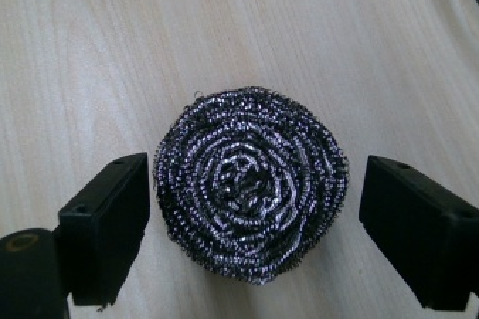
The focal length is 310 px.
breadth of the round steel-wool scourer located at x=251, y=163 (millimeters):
55
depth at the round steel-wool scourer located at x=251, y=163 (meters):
0.087
